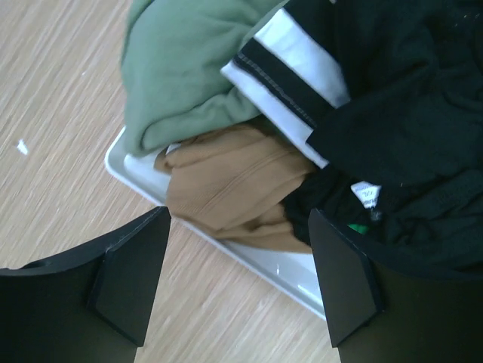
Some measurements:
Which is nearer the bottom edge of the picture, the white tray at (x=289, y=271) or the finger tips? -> The white tray at (x=289, y=271) is nearer the bottom of the picture than the finger tips.
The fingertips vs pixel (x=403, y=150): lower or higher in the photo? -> The fingertips are lower in the photo.
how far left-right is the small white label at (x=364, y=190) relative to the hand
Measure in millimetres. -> That's 84 mm to the right.
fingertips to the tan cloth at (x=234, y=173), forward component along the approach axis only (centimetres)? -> Still 6.7 cm.
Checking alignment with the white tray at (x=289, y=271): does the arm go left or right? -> My answer: right.
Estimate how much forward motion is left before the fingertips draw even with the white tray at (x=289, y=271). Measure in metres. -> About 0.022 m, forward only.
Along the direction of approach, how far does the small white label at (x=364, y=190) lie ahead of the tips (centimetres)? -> Looks like 3.9 cm.
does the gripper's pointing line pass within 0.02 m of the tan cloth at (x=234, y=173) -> no
